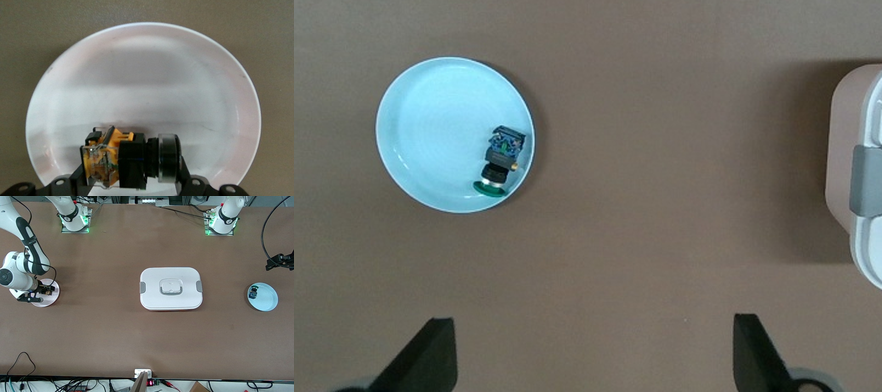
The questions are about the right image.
**Could a parallel gripper set to 11 inches close around the plate at pixel (435,122)? Write 1 for yes and 0 for no.**
1

